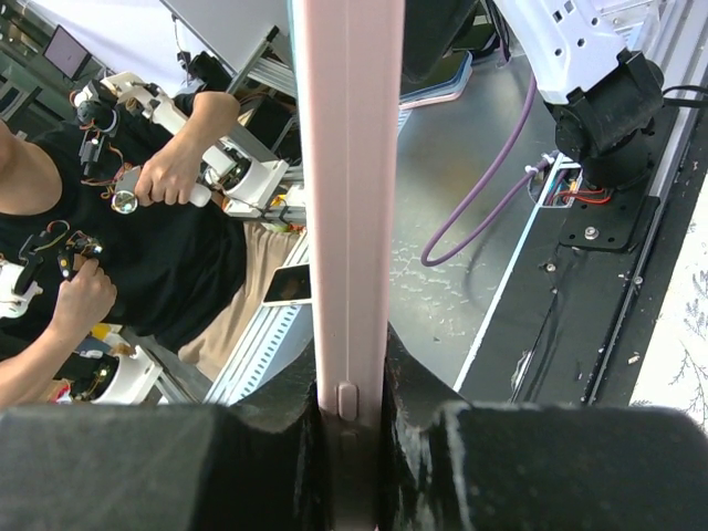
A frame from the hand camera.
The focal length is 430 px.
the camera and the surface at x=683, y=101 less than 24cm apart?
no

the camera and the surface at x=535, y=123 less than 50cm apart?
no

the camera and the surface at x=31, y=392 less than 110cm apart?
yes

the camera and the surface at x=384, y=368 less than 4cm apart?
no

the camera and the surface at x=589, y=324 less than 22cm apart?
no

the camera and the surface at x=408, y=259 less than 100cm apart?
yes

